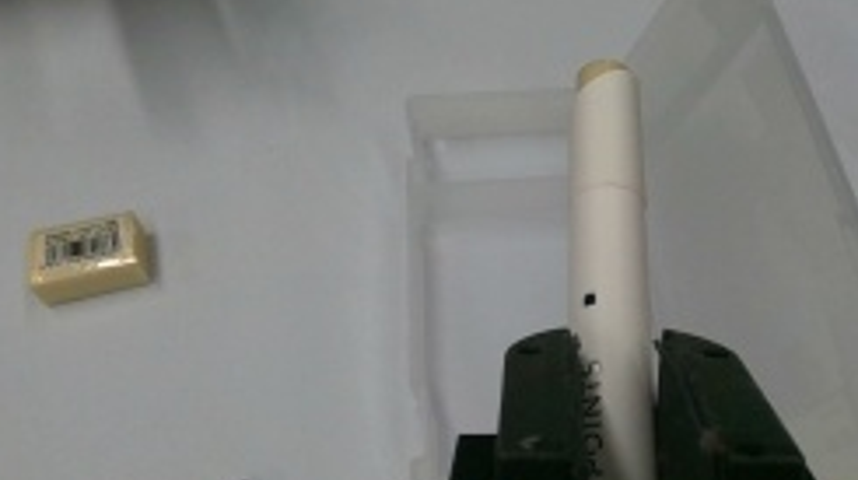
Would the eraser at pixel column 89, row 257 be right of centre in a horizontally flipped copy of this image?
Yes
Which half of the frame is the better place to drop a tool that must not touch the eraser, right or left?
Right
